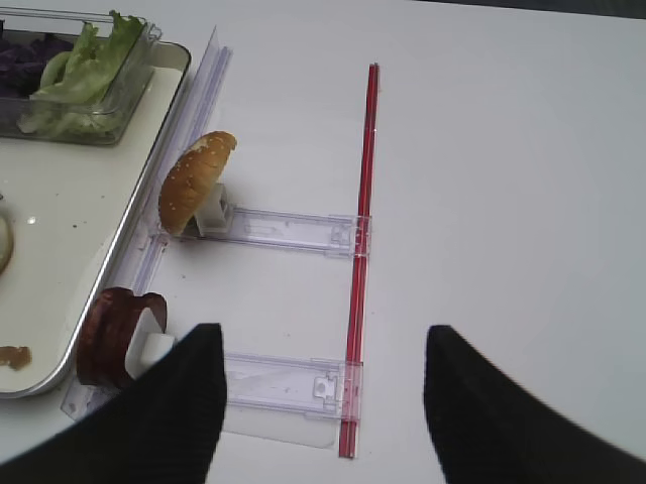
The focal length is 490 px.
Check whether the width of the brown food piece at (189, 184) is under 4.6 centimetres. yes
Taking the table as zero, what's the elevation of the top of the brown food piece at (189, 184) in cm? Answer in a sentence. The top of the brown food piece at (189, 184) is 7.8 centimetres above the table.
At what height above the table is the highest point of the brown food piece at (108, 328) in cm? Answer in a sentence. Measured up from the table, the highest point of the brown food piece at (108, 328) is at 5.8 centimetres.
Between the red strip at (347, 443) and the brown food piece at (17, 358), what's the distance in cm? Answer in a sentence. A straight line from the red strip at (347, 443) to the brown food piece at (17, 358) would be 22.8 centimetres long.
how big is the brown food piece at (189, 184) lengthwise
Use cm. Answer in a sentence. The true length of the brown food piece at (189, 184), not its pixel size, is 8.0 centimetres.
